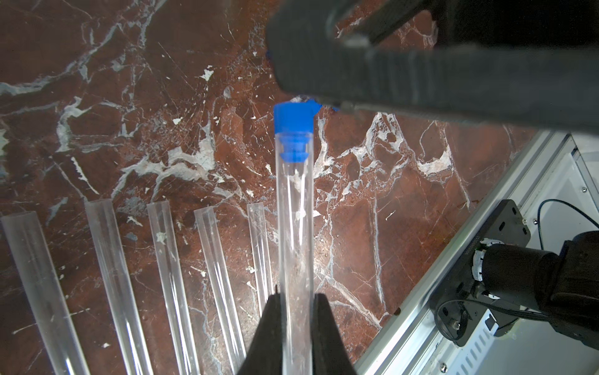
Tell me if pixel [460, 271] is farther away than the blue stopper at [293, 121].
Yes.
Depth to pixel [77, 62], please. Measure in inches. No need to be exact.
Pixel [77, 62] sits about 7 in away.
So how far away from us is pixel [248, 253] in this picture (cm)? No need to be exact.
I'd estimate 20 cm.
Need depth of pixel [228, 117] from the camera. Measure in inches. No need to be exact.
Looks like 8 in.
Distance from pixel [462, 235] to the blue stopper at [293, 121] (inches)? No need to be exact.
Estimated: 13 in.
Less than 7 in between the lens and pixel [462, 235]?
No.
